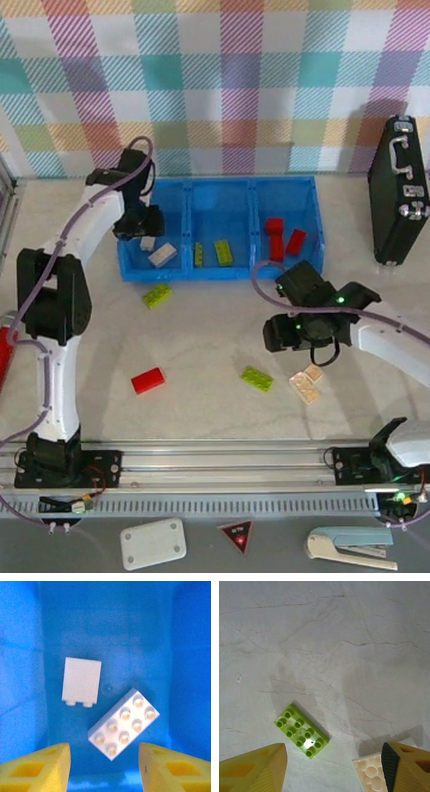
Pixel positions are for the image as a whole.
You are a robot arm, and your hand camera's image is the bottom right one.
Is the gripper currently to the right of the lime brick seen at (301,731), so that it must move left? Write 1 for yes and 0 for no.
1
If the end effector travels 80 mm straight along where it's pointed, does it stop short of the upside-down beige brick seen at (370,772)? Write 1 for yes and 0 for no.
0
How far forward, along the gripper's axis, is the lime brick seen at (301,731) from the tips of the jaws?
9 cm along the approach axis.
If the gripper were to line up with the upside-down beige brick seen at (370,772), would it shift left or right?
Going by the photo, right.
